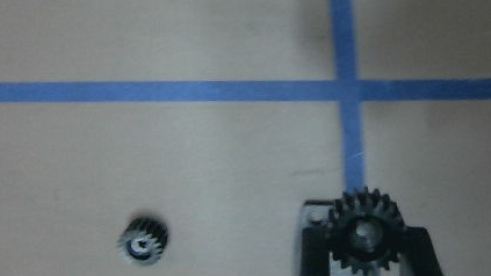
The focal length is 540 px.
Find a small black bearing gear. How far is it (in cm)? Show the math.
Location: (367, 223)
Opposite edges: (356, 190), (374, 267)
Apparent size = √((374 - 356)² + (267 - 190)²) = 79 px
Real size ≈ 2.3 cm
Depth = focal length × real size / apparent size = 540 × 2.3 / 79 = 15.7 cm
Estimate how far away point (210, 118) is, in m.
0.24
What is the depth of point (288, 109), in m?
0.24
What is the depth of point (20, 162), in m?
0.26
